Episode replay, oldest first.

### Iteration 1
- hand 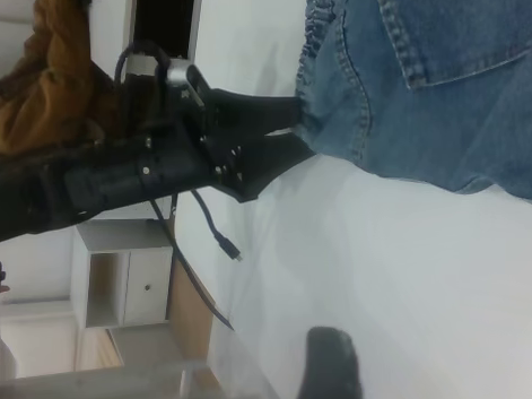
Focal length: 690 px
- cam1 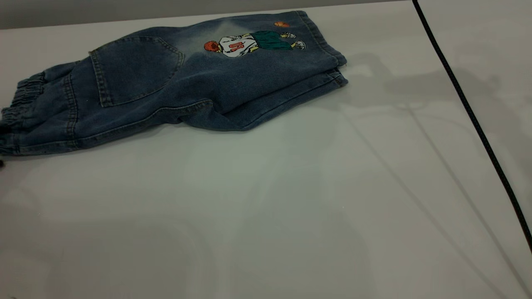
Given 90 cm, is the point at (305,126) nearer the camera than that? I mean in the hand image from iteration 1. Yes

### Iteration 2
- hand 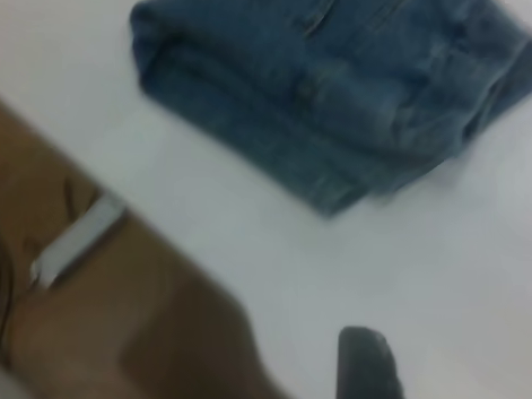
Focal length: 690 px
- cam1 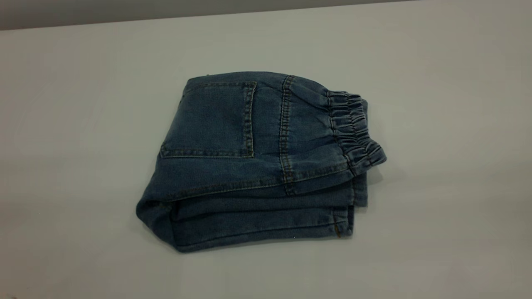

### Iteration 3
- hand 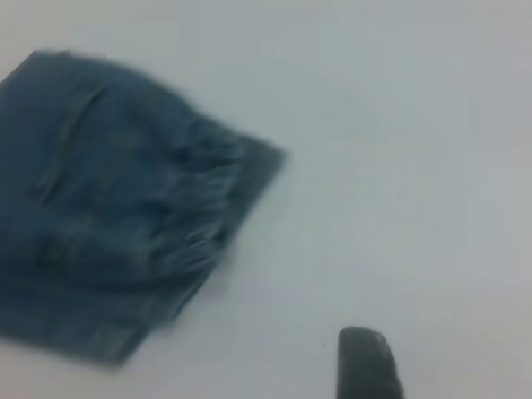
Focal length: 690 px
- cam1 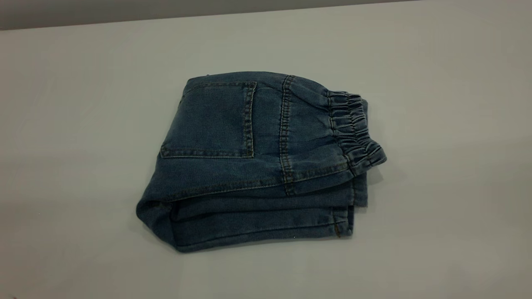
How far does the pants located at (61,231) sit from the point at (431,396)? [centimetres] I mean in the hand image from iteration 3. 44.2 cm
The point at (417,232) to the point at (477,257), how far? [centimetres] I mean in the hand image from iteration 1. 5.4 cm
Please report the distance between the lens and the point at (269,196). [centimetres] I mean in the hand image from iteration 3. 53.7 cm
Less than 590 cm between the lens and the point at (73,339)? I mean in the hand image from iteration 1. Yes
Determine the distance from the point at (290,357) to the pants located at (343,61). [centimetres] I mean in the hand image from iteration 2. 22.7 cm
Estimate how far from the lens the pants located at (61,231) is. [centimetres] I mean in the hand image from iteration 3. 50.5 cm
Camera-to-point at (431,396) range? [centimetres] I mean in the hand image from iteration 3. 9.9 cm
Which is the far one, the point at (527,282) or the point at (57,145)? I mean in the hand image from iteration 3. The point at (57,145)
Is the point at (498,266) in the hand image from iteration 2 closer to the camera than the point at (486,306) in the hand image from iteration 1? No
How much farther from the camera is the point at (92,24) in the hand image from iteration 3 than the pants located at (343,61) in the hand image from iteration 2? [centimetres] 16.9 cm
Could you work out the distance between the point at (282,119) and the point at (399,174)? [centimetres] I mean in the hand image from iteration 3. 11.2 cm
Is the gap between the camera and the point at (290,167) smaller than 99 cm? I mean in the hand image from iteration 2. Yes
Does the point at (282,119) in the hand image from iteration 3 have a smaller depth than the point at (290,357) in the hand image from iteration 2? No
